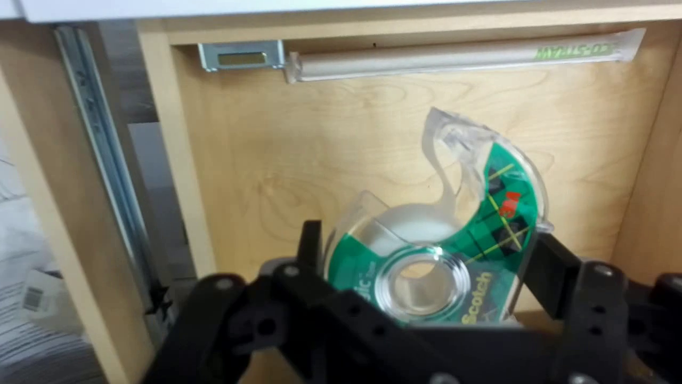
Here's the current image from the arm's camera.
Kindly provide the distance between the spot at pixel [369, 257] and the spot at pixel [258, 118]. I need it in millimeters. around 165 millimeters
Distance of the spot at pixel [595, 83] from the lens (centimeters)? around 28.7 centimeters
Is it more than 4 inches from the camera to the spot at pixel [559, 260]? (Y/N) Y
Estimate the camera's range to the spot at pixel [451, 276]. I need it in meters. around 0.158 meters
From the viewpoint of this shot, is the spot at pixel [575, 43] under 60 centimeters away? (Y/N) Y
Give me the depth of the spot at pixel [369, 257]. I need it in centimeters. around 15.7 centimeters
